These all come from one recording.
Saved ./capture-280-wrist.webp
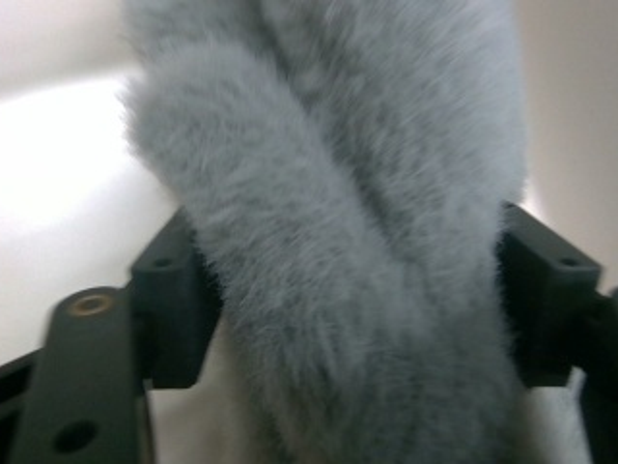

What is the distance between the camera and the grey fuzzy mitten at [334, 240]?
0.074 meters

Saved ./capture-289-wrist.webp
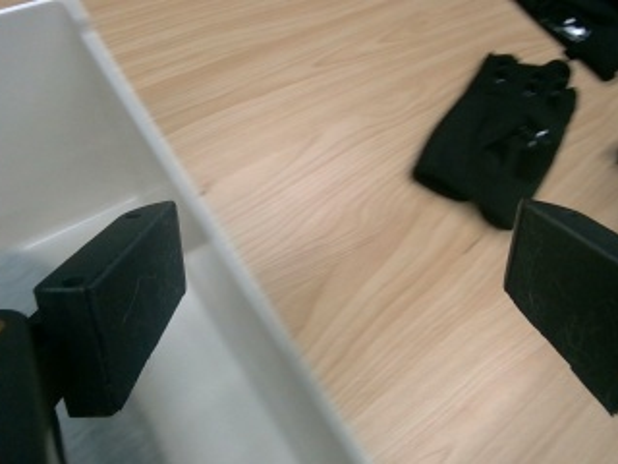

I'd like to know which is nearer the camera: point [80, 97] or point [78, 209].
point [80, 97]

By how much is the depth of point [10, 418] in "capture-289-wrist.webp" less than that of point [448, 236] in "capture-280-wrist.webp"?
0.027 meters

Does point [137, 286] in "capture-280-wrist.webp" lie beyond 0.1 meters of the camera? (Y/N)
N

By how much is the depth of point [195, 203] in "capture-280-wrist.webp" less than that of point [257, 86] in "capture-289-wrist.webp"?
0.270 meters

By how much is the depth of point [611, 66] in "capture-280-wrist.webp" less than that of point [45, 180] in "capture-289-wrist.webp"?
0.033 meters

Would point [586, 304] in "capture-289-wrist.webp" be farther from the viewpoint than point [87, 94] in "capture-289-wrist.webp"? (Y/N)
N

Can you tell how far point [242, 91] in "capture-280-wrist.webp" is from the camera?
0.078 meters

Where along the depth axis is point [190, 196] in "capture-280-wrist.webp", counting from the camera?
0.078 meters

